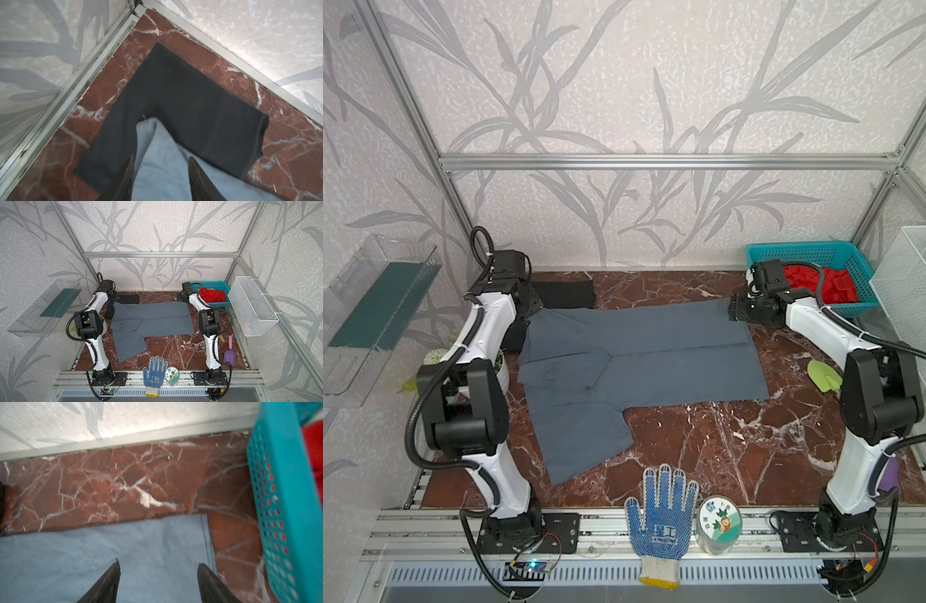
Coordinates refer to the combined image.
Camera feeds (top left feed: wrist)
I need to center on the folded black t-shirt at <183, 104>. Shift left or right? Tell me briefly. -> Easy: right.
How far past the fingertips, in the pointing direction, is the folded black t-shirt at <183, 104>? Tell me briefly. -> The folded black t-shirt at <183, 104> is 10.8 cm ahead.
